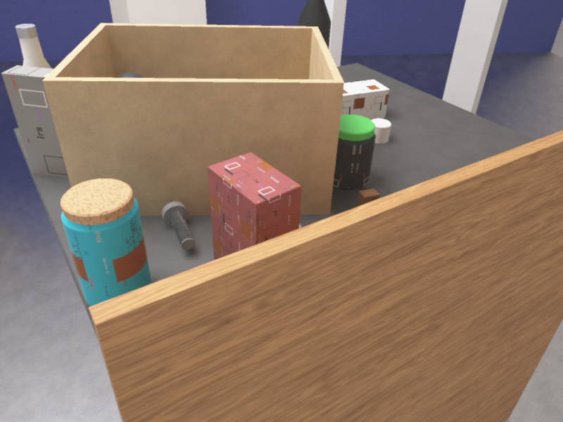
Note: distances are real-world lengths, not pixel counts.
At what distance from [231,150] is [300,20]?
0.502m

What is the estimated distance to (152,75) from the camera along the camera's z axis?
2.990 feet

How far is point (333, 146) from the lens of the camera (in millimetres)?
699

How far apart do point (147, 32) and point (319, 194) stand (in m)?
0.446

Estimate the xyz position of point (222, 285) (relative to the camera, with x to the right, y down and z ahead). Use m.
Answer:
(-0.050, 0.063, 0.399)

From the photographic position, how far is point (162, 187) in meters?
0.722

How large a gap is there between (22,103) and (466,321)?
2.631 feet

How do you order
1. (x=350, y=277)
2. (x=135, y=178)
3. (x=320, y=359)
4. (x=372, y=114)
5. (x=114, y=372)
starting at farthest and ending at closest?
(x=372, y=114) > (x=135, y=178) > (x=320, y=359) > (x=350, y=277) > (x=114, y=372)

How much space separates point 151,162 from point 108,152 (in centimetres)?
6.2

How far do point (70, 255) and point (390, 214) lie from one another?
1.487ft

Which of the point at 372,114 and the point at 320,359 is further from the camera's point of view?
the point at 372,114

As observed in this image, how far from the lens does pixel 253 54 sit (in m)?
0.899

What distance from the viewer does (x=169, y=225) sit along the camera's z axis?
0.724 meters

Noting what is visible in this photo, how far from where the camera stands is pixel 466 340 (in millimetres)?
806

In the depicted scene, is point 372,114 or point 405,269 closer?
point 405,269

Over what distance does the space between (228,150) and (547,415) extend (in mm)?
1258

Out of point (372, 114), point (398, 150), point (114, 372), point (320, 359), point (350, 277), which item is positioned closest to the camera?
point (114, 372)

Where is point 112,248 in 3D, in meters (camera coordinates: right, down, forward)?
(-0.189, 0.042, 0.525)

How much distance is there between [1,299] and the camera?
64.89 inches

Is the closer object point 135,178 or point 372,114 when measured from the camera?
point 135,178

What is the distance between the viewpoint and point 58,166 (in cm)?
82.4

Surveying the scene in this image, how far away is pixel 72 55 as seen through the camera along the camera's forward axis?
0.706 m

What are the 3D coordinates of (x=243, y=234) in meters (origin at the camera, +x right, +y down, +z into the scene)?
(-0.044, 0.027, 0.538)
